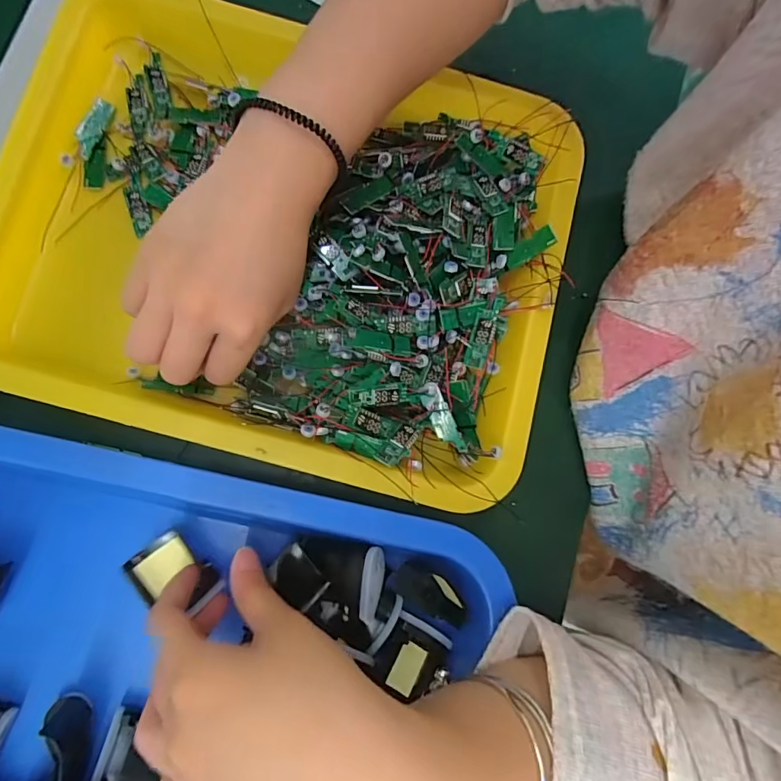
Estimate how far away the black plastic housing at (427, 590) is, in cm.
26.2
